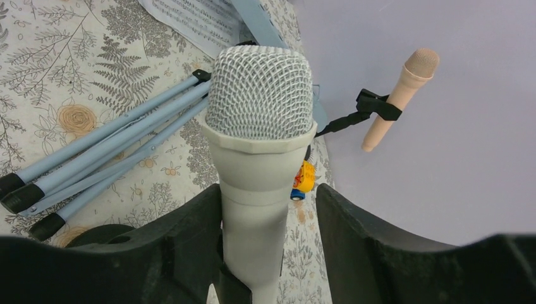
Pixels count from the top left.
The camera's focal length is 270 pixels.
How far forward along the gripper's pointing direction does the black mic holder at (371,104) sit relative to the gripper's fingertips? Round it.
31 cm
how far left-right is the black mic holder at (371,104) relative to the hand
Round it.
19 cm to the right
you're the gripper. is the white microphone at (259,125) less than 10 cm from your fingertips? Yes or no?
yes
